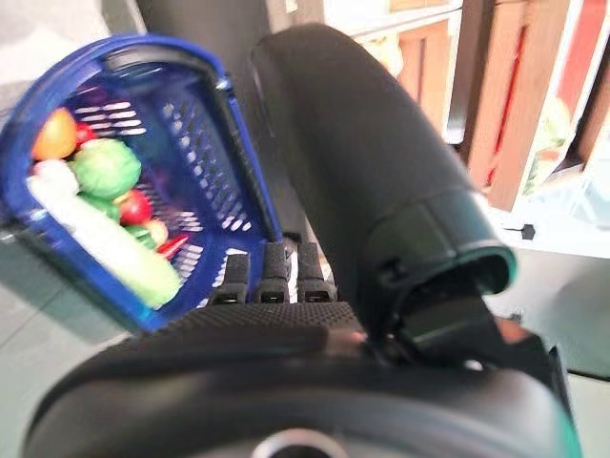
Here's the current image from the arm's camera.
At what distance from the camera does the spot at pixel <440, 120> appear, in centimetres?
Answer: 66.7 cm
